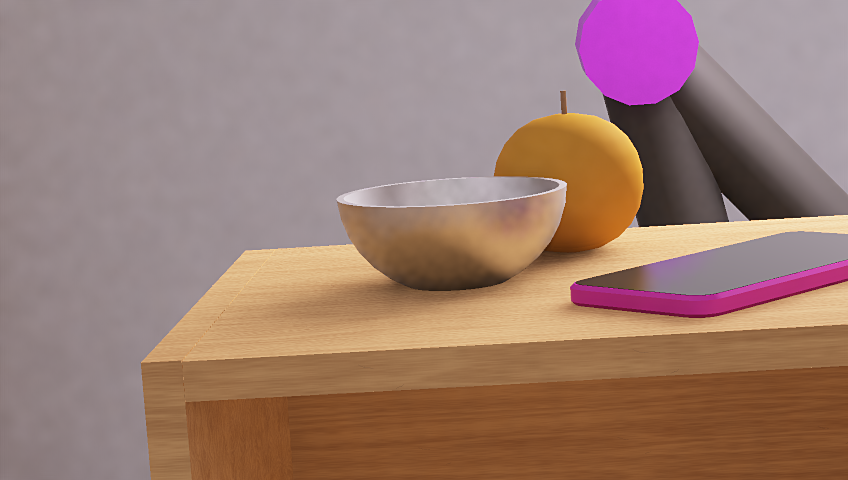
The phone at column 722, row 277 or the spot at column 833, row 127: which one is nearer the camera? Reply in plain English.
That would be the phone at column 722, row 277.
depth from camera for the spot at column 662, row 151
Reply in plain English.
That's 1.39 meters.
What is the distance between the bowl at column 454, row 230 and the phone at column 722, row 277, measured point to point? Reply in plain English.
Best guess: 0.11 meters.
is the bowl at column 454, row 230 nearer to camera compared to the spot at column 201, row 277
yes
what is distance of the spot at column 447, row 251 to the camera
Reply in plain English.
The camera is 0.80 meters from the spot at column 447, row 251.
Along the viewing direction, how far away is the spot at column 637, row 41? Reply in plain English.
The depth is 1.37 meters.
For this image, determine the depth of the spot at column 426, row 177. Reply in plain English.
3.82 meters, roughly.
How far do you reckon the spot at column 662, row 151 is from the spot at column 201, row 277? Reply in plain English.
About 2.79 meters apart.
